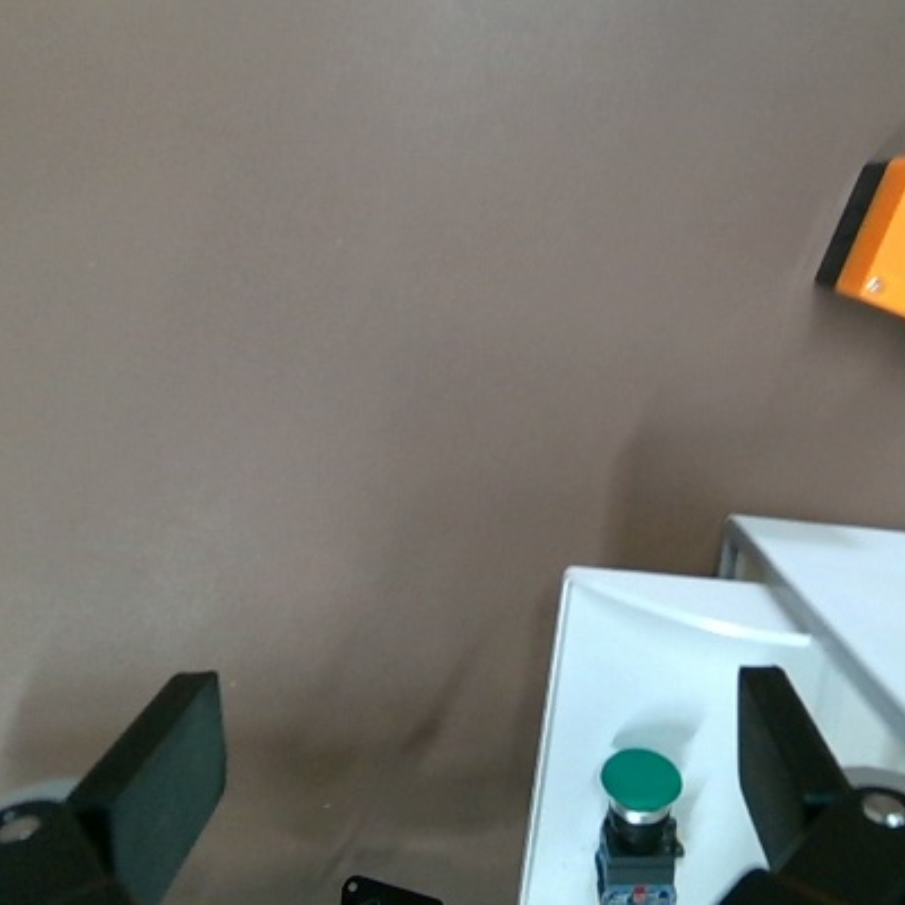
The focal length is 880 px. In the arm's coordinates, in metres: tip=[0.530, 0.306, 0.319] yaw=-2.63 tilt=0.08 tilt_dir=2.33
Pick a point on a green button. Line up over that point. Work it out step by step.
Green button: pixel (639, 779)
Where the gripper would land: (499, 364)
Offset right in the picture ≈ 0.064 m
Offset up in the picture ≈ -0.192 m
Picture right, in the arm's axes = (cos(yaw), sin(yaw)) = (cos(-2.63), sin(-2.63)) = (-0.872, -0.490)
Picture up, in the arm's axes = (-sin(yaw), cos(yaw)) = (0.490, -0.872)
Move = offset right * picture right + offset up * picture up = 0.064 * (-0.872, -0.490) + (-0.192) * (0.490, -0.872) = (-0.150, 0.136) m
Target = tip + move = (0.530, 0.306) + (-0.150, 0.136) = (0.380, 0.442) m
Distance to move = sqrt((-0.150)^2 + 0.136^2) = 0.202 m
Already lined up (within 0.02 m)? 0.202 >= 0.02, so no
